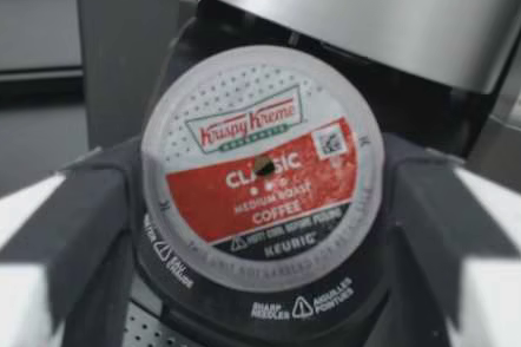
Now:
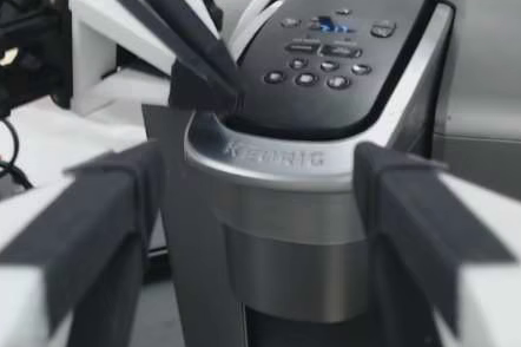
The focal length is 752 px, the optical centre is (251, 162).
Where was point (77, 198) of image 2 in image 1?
on the gripper
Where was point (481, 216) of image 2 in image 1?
on the gripper
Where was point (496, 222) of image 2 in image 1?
on the gripper
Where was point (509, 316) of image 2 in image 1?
on the gripper
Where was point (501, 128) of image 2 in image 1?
out of view
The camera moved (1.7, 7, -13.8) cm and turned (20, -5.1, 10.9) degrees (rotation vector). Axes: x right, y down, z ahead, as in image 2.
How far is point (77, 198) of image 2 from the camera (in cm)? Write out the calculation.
Same point in image 1: it moves with the camera, so can't triangulate
Depth by eye ≈ 9.2 cm
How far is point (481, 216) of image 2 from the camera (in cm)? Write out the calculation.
Same point in image 1: it moves with the camera, so can't triangulate
Depth by eye ≈ 8.3 cm
